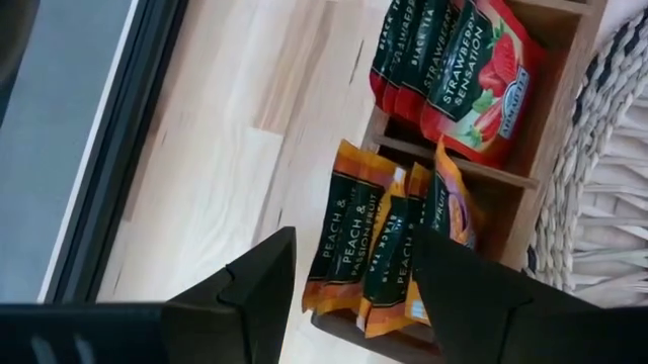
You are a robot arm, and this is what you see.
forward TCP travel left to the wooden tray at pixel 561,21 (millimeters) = 64
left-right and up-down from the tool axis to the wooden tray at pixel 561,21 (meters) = right 0.094, up 0.075
